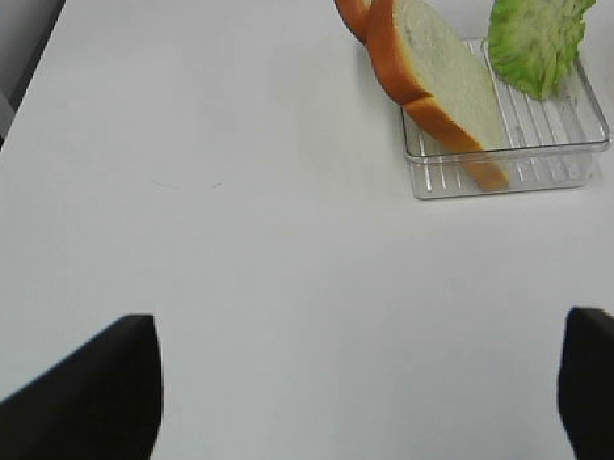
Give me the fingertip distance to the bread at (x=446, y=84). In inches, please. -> 12.9 inches
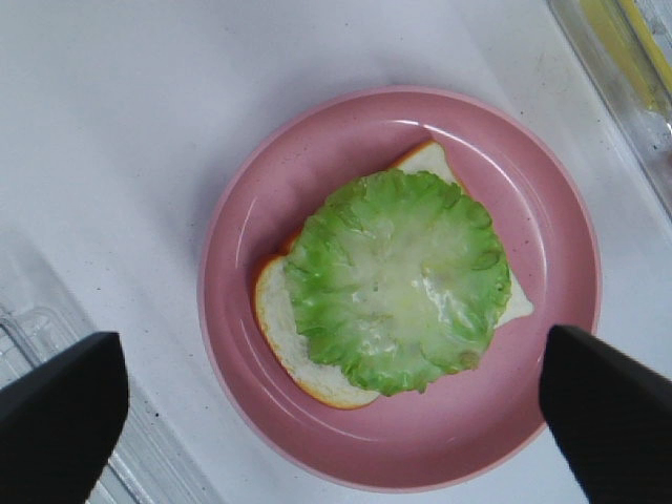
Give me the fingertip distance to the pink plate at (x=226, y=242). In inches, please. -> 6.4 inches
